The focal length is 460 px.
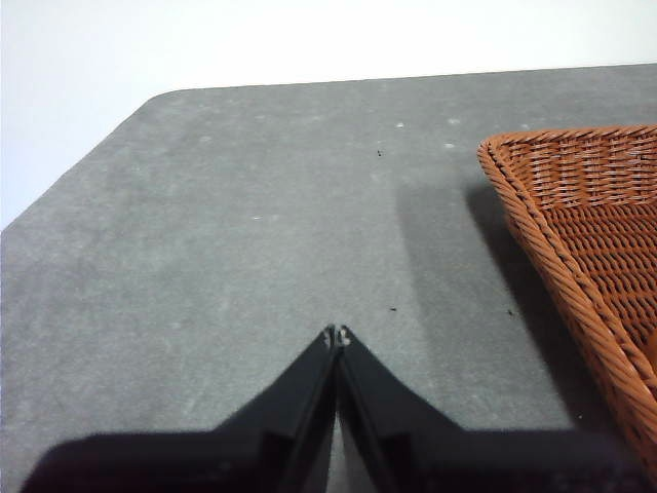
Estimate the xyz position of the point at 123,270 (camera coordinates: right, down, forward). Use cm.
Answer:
(-16.0, 1.8, 35.2)

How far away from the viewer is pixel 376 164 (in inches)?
18.81

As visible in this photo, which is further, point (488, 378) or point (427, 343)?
point (427, 343)

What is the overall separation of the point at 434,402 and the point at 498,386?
1.41 inches

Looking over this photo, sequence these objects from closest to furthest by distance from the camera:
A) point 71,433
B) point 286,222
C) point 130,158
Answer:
point 71,433 → point 286,222 → point 130,158

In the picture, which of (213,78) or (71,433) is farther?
(213,78)

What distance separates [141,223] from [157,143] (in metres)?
0.19

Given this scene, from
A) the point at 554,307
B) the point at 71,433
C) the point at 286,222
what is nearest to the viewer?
the point at 71,433

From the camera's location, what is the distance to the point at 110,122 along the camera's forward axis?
2.482ft

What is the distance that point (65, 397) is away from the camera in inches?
10.17

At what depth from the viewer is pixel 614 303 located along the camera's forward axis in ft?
0.91

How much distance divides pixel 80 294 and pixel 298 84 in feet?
1.67

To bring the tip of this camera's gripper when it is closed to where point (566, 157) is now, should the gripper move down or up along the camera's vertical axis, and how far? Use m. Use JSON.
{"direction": "up", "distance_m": 0.097}

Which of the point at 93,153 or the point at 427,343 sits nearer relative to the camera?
the point at 427,343

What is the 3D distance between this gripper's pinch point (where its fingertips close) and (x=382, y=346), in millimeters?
149

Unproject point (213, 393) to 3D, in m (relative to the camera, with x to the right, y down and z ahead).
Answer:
(-0.067, 0.080, 0.255)

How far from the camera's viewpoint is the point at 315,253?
356mm

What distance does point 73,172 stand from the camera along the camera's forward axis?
50.5 centimetres

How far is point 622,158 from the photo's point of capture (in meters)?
0.36

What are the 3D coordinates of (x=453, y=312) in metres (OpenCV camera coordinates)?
(0.074, 0.042, 0.295)

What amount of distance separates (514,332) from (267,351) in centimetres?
14.8

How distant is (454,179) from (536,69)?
1.353 ft

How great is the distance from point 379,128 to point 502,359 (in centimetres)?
36.2

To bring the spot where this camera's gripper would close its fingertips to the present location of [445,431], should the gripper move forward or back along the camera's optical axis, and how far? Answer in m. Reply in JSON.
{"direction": "back", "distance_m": 0.075}

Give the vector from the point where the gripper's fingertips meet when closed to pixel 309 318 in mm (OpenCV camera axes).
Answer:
(-17, 19, 165)

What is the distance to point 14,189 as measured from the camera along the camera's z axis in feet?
2.63

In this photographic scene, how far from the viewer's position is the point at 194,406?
0.25 metres
